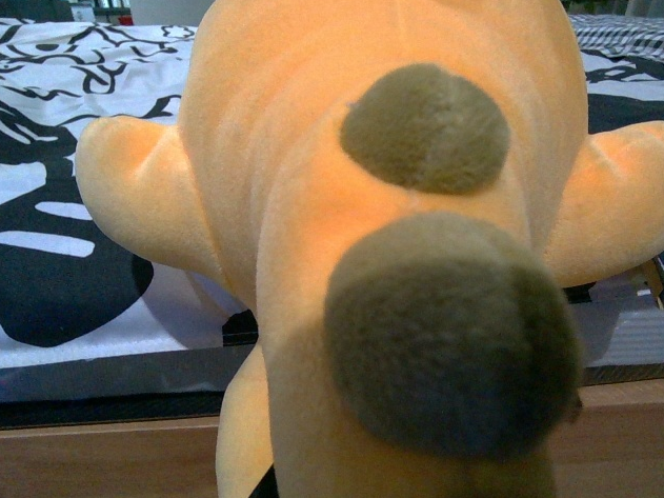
Operator: Out of the point at column 616, row 375 and the point at column 242, row 330, which is closer in?
Robot: point at column 242, row 330
Operator: What's the range from the camera to the point at column 0, row 204? (in mm) Just the number.
Robot: 198
Operator: Estimate the true distance between the point at column 65, row 202 and the point at column 616, row 375. (in mm) Just the number.
Robot: 315
Operator: Checking: how far is the point at column 582, row 270 from my camera right now? (in mm) Just the number.
Robot: 115
Operator: Please report the distance between the lens and the point at column 65, row 202. (in mm) Just the number.
Robot: 200
Operator: How far into the scene is the point at column 48, row 25, counting from the camera? (in mm) Just the number.
Robot: 809
Operator: Please report the distance between the lens and the point at column 146, row 451. (in mm) Just the number.
Robot: 226
